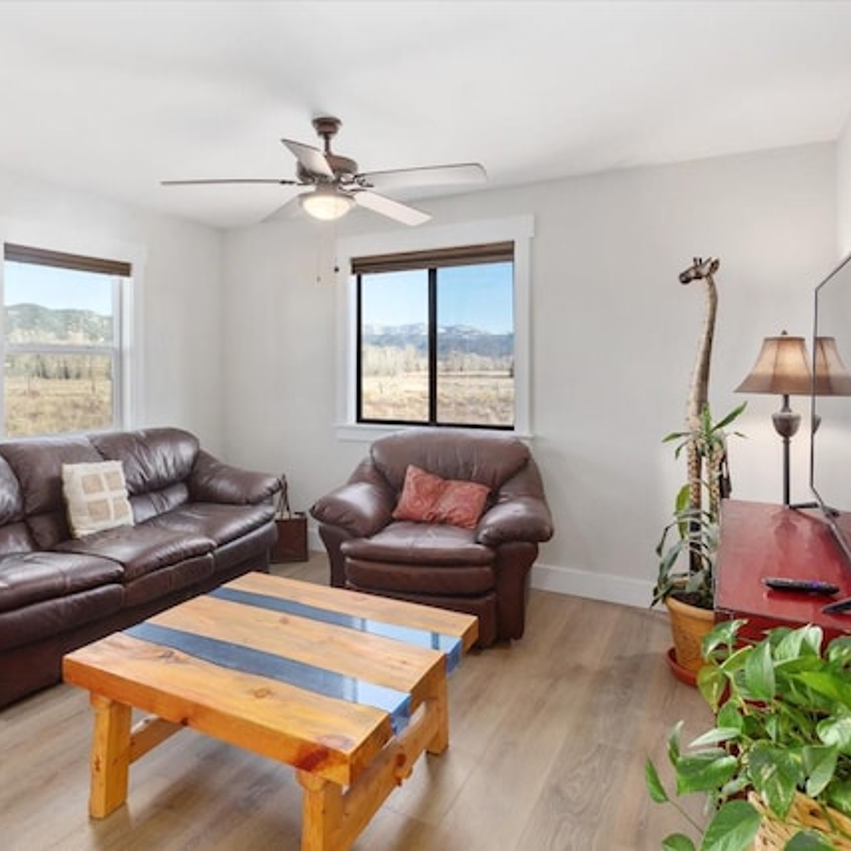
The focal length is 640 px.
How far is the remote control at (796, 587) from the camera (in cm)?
149.4
